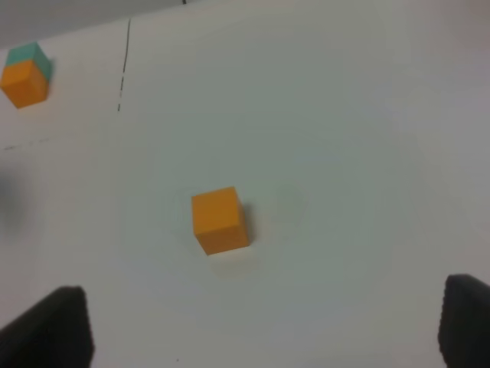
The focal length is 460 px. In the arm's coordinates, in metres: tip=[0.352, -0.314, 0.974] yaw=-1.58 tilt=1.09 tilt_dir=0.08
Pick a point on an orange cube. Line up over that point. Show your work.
Orange cube: at (220, 221)
Going straight down, the gripper lands: below the picture
Error right in the picture ≈ -0.057 m
Error up in the picture ≈ 0.167 m
Picture right, in the arm's axes = (cos(yaw), sin(yaw)) = (cos(-1.58), sin(-1.58)) = (-0.009, -1.000)
Picture up, in the arm's axes = (-sin(yaw), cos(yaw)) = (1.000, -0.009)
Move = error right × picture right + error up × picture up = -0.057 × (-0.009, -1.000) + 0.167 × (1.000, -0.009) = (0.168, 0.055) m
New position = tip + move = (0.352, -0.314) + (0.168, 0.055) = (0.520, -0.259) m
Distance to move = √(0.168² + 0.055²) = 0.177 m
Lined up before the move (within 0.02 m)? 0.177 ≥ 0.02, so no
